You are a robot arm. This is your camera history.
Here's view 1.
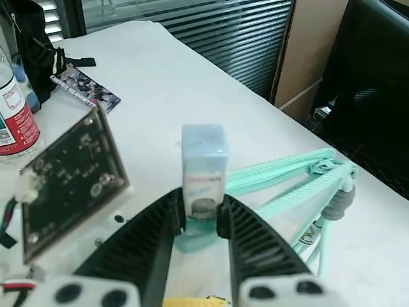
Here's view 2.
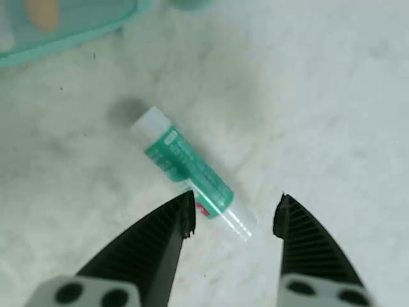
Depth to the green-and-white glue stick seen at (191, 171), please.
0.145m

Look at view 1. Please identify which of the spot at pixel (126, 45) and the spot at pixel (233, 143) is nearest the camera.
the spot at pixel (233, 143)

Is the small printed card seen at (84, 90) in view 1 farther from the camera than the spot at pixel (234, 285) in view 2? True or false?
true

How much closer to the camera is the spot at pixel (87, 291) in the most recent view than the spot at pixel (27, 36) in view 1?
0.319m

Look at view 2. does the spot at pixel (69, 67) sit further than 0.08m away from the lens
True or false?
true

